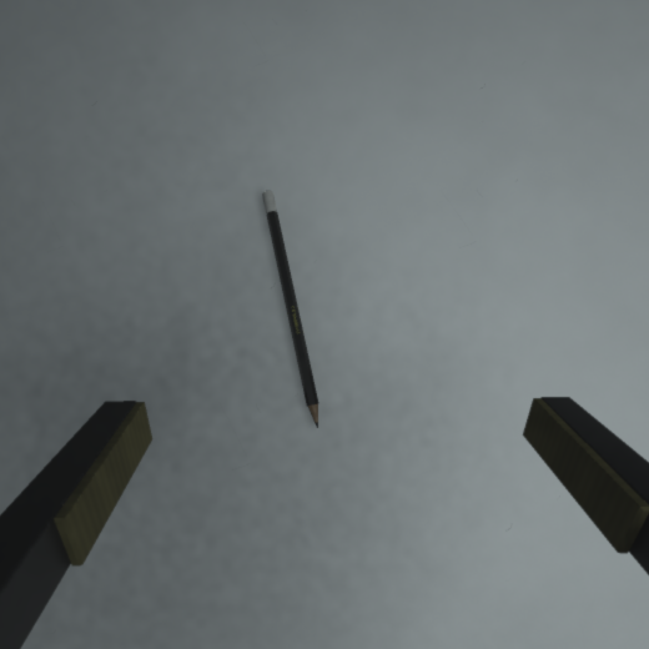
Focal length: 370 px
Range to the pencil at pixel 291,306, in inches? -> 8.3 in
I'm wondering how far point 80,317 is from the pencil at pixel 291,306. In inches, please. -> 5.3 in
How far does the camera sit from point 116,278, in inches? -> 9.0 in
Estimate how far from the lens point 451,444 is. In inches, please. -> 7.9 in
